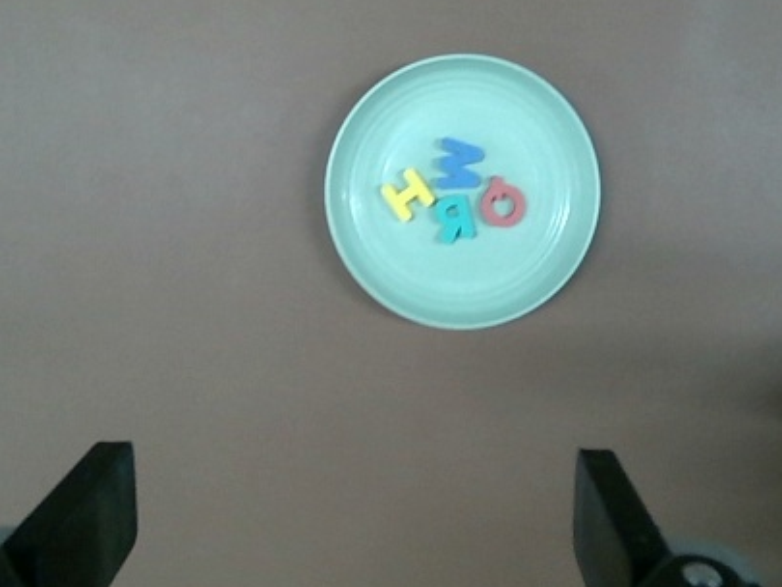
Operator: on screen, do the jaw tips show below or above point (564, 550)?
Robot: above
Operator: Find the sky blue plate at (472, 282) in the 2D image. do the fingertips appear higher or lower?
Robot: lower
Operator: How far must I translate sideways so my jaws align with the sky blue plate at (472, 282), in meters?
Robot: 0.06 to the right
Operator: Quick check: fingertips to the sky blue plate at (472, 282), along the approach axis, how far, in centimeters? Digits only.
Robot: 40
